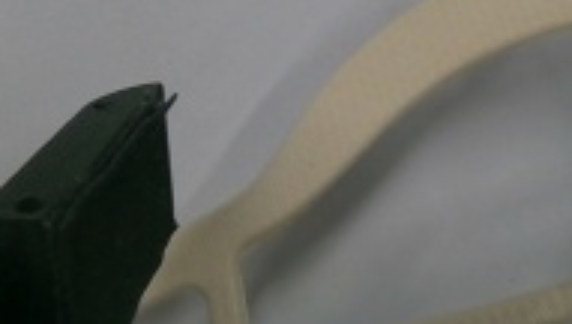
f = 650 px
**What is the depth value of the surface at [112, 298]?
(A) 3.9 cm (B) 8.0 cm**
B

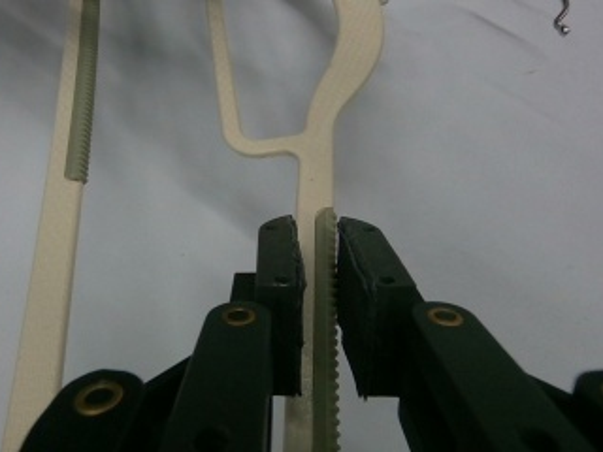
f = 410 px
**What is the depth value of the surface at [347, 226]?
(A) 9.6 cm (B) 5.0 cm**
A

